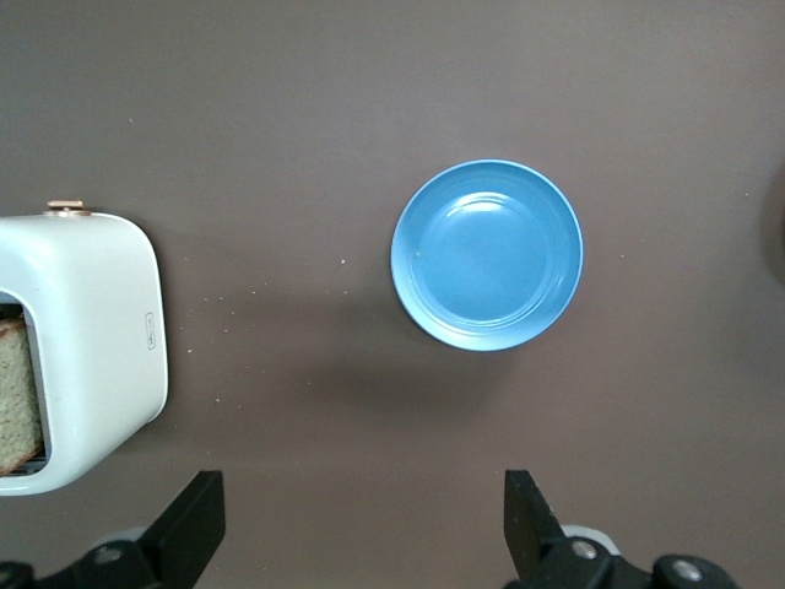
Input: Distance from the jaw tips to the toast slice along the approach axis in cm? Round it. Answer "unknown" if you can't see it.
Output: About 19 cm, forward only.
